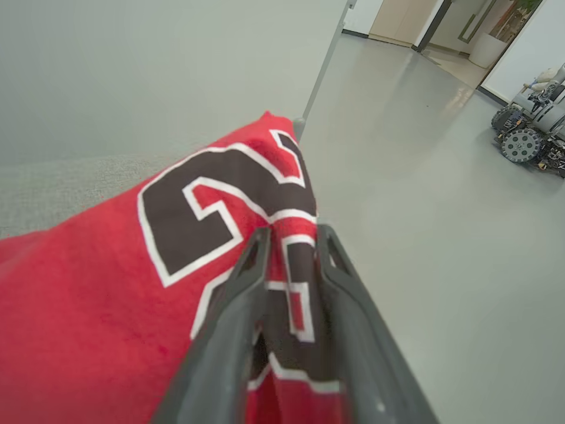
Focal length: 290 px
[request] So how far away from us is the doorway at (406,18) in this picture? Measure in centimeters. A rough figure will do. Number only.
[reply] 278
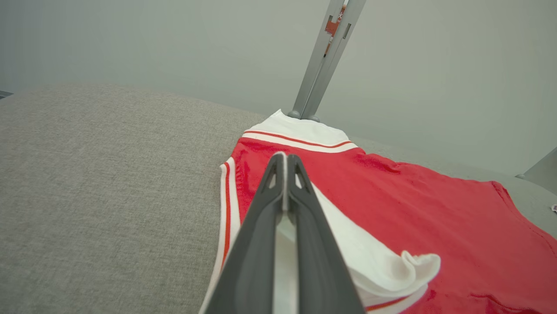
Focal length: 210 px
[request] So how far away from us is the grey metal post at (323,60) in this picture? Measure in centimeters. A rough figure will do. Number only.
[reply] 56
